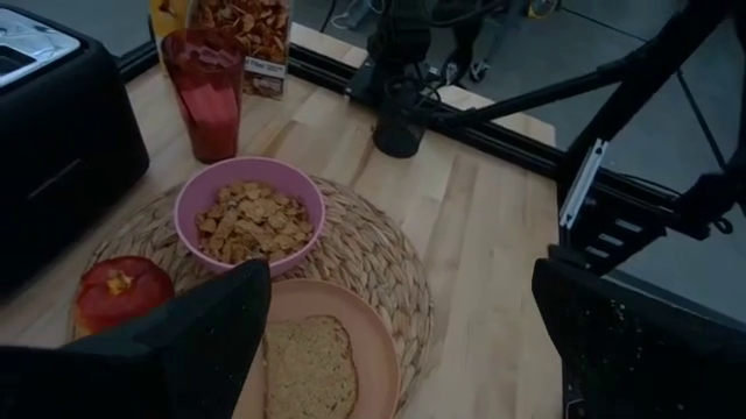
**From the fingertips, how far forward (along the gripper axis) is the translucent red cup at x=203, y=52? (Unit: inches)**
15.0 inches

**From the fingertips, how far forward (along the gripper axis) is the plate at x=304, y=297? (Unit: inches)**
10.2 inches

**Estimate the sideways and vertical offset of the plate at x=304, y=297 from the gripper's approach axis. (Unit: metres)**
0.089 metres to the left, 0.173 metres down

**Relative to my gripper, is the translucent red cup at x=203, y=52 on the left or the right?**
left

